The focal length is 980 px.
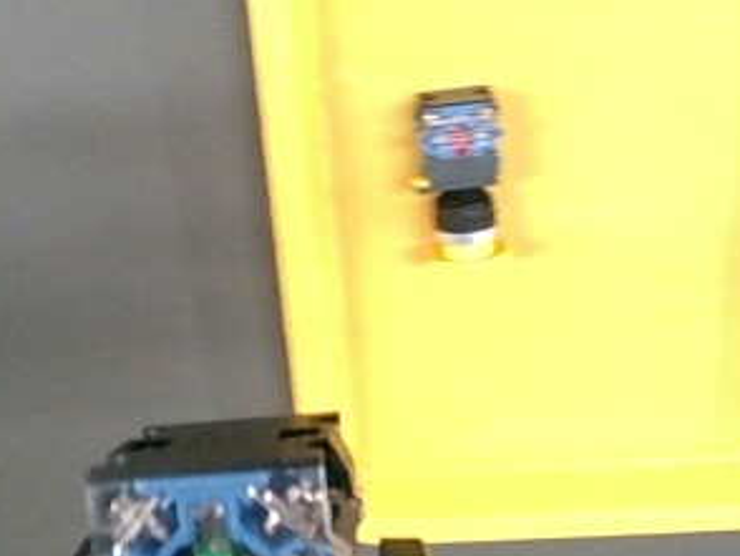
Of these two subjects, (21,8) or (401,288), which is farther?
(401,288)

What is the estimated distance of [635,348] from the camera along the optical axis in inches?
19.84

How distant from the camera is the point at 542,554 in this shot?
56.0 cm

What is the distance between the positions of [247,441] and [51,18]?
353 millimetres

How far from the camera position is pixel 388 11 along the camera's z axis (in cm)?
43.1

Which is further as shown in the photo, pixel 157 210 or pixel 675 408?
pixel 675 408

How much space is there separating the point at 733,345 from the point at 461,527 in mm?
167

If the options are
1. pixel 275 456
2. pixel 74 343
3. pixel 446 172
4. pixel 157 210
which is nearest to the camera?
pixel 275 456

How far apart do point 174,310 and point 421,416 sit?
14.1 cm

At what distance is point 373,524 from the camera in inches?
20.46

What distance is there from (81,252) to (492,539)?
262 mm

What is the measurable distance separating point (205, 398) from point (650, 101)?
0.879 feet

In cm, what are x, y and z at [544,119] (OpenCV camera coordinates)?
(8.0, -7.3, 45.3)

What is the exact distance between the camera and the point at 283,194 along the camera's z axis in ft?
1.432

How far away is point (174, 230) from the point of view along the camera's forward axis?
477 mm

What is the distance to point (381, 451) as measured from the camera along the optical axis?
529 millimetres

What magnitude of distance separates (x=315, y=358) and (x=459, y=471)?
11.6 centimetres

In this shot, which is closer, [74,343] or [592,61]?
[592,61]

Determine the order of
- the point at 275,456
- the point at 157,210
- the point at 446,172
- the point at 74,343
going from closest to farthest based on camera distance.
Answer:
1. the point at 275,456
2. the point at 446,172
3. the point at 157,210
4. the point at 74,343

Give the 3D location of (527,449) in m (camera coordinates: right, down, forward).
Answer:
(0.083, 0.091, 0.529)

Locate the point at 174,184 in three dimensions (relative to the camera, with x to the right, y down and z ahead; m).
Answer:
(-0.095, -0.045, 0.468)

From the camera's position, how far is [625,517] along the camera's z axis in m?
0.521

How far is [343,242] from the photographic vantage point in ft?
1.566
